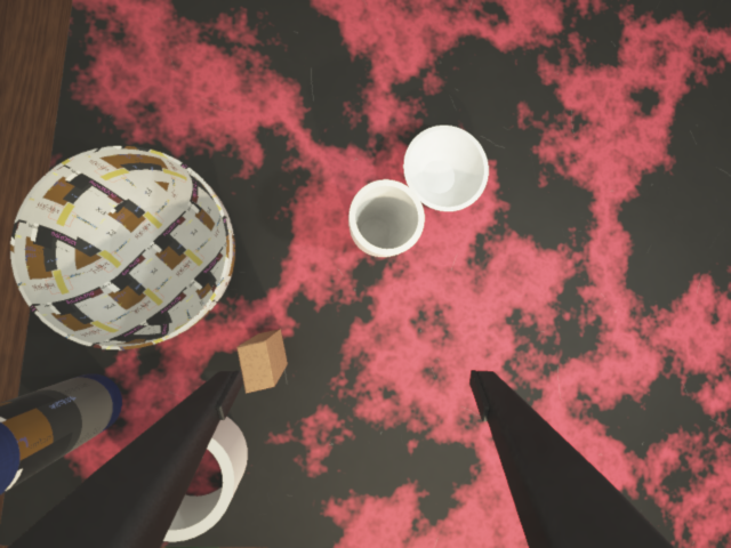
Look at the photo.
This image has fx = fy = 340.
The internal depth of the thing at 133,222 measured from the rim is 6.6 centimeters.
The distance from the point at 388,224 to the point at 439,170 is 8.4 centimeters.
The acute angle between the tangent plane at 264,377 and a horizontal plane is 0°.
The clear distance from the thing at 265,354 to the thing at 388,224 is 11.0 centimeters.
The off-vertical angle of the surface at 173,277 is 90°.
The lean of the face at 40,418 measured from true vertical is 0°.
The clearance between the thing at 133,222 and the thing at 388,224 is 10.2 centimeters.
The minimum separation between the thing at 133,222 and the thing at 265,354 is 4.1 centimeters.
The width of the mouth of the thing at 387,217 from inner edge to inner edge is 5.4 centimeters.
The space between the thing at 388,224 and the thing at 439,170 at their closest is 2.2 centimeters.
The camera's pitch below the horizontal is 83°.
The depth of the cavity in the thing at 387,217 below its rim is 8.0 centimeters.
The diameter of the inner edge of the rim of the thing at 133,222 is 16.2 centimeters.
